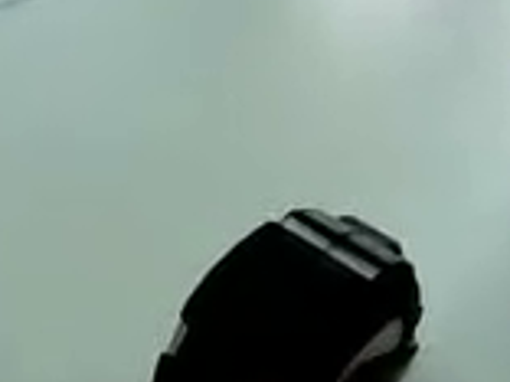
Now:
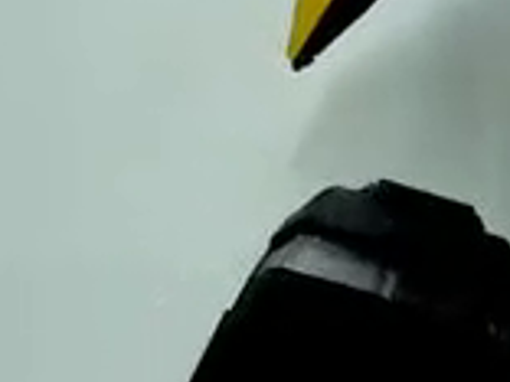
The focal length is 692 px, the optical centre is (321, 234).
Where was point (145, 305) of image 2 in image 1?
hidden
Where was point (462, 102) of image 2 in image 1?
[487, 243]
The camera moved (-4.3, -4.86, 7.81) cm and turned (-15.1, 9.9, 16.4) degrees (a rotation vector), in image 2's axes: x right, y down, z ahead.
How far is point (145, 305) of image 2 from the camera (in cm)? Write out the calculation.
Match in image 1: hidden, so can't triangulate
Estimated depth ≈ 19.5 cm
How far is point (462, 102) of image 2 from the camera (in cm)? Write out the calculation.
Match in image 1: (487, 243)
Lens distortion: small
With the camera's turn undone = (487, 243) rotated by (15.1, -9.9, -16.4) degrees = (339, 30)
Disparity in x = 339 − 462 = -123 px
Pixels from centre = 339 − 321 = 18 px
Depth = (focal length × move right − pixels from centre × move ahead) ÷ disparity = (692 × (-4.3) − 18 × 7.81) ÷ (-123) = (-2975.6 − 140.58) ÷ (-123) = -3116.18 ÷ (-123) = 25.3 cm
